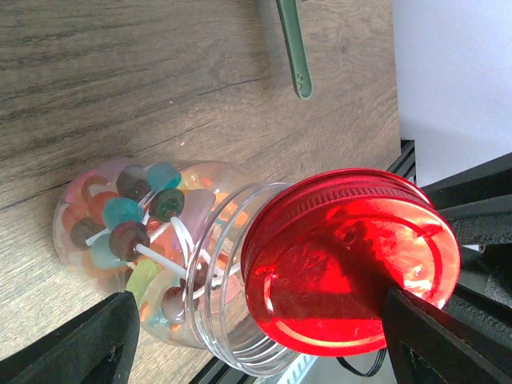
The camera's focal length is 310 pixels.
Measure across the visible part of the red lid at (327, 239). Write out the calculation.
Real size ≈ 4.7 cm
Endpoints: (291, 187), (380, 314)
Apparent size = √((380 - 291)² + (314 - 187)²) = 155 px
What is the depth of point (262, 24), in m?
0.262
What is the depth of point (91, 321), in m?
0.071
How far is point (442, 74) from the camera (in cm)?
50.2
